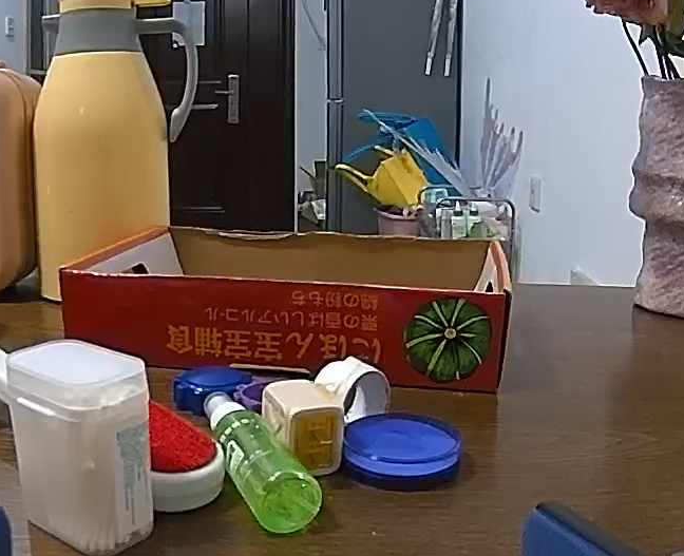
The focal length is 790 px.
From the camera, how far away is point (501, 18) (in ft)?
8.32

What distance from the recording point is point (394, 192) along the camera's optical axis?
2.96 metres

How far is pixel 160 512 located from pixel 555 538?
284mm

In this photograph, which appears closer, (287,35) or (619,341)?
(619,341)

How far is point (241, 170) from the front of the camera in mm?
5110

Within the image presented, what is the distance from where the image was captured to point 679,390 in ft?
1.83

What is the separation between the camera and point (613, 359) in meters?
0.63

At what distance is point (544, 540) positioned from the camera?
126mm

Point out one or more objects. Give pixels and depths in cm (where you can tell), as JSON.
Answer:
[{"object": "blue lid", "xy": [402, 448], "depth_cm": 42.0}, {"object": "red cardboard box", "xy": [289, 332], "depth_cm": 55.6}, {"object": "green bottle", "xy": [268, 470], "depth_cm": 35.4}, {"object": "clear cotton-swab box", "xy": [83, 448]}]

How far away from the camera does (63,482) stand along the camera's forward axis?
31.8 cm

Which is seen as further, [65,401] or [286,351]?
[286,351]

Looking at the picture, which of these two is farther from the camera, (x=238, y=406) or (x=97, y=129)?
(x=97, y=129)

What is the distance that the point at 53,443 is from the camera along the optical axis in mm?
317

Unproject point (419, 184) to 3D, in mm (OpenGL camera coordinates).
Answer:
(291, 350, -2920)

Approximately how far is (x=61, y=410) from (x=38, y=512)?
66mm

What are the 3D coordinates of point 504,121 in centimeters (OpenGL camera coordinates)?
(54.4, 52.1, -255.6)

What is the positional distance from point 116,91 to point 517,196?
5.856 ft

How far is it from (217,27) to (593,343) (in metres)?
4.68
